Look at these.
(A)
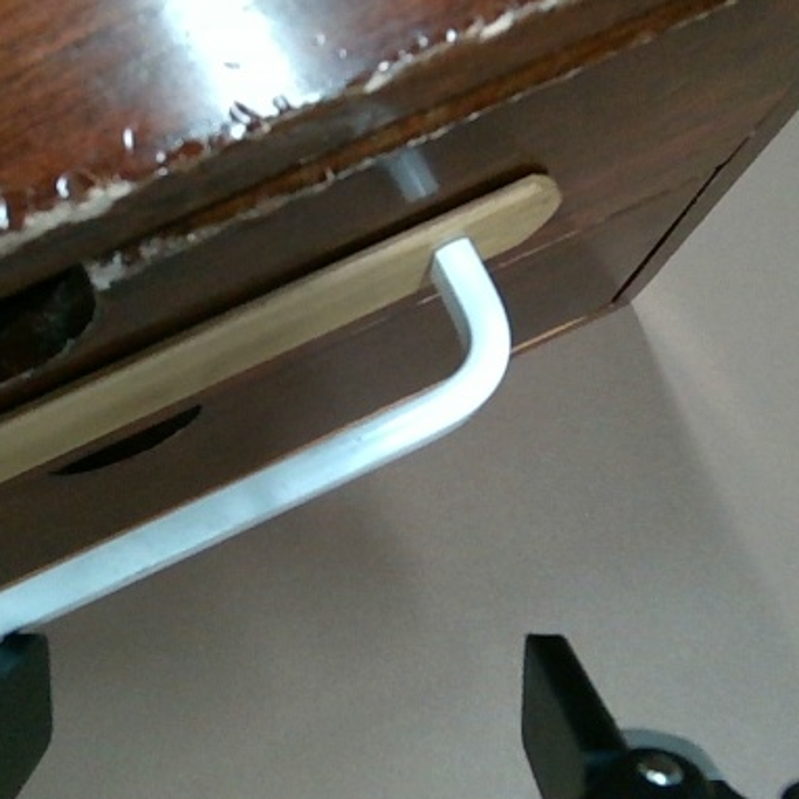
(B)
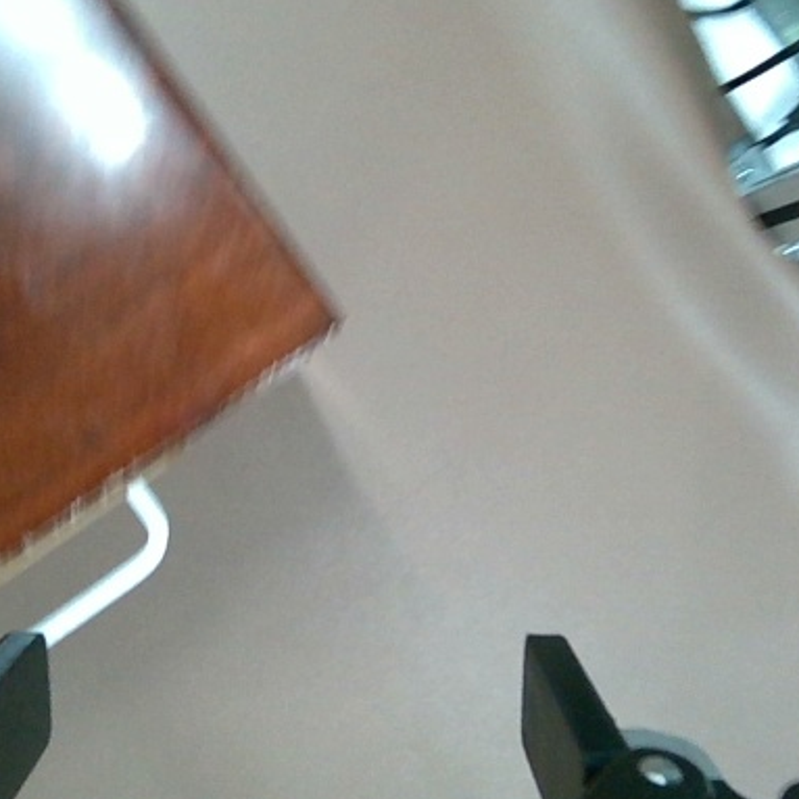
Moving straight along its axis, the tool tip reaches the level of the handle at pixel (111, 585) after 0.29 m.
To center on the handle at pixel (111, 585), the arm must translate left.
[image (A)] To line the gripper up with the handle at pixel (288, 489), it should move 0.00 m to the right and 0.04 m up.
